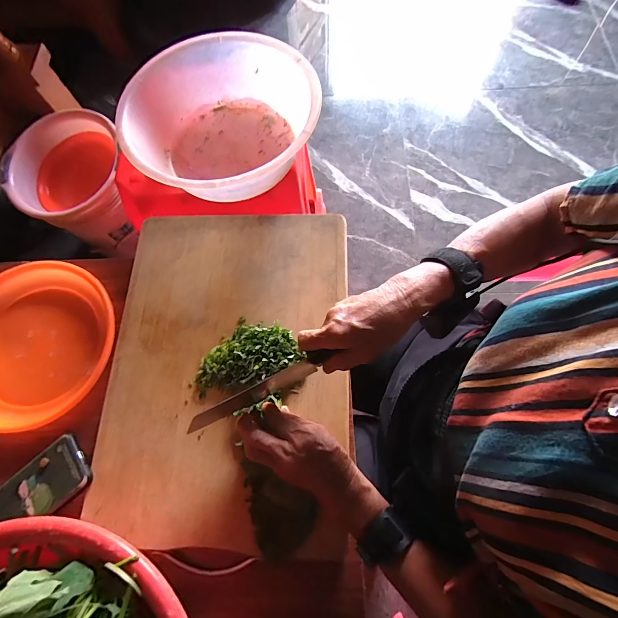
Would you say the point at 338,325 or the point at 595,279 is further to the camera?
the point at 338,325

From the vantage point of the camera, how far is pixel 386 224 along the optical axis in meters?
1.098

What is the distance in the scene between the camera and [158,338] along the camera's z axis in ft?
1.518

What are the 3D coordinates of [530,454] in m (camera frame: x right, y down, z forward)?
(0.146, 0.096, 0.225)

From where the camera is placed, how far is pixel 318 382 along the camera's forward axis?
435 millimetres

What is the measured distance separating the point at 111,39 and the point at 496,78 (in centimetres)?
158.7

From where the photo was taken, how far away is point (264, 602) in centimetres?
37.3

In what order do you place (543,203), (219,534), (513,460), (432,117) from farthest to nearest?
(432,117) > (219,534) > (543,203) > (513,460)

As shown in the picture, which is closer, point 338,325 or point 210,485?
point 338,325

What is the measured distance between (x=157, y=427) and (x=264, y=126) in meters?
0.498

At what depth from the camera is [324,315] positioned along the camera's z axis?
45.3cm

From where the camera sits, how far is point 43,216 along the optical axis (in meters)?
0.820

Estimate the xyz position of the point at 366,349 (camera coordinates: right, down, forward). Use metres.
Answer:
(0.057, 0.041, 0.340)

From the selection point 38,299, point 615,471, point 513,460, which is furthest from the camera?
point 38,299

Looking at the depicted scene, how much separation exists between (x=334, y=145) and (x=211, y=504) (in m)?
1.218

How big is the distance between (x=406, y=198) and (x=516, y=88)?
77.0 centimetres

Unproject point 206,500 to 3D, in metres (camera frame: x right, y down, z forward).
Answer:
(-0.118, 0.222, 0.395)

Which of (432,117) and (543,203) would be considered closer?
(543,203)

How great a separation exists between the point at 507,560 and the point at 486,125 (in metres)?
1.476

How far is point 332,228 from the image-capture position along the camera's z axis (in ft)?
1.659

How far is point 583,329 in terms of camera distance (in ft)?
0.738

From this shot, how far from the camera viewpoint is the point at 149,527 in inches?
15.33

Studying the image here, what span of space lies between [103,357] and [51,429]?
0.108 metres
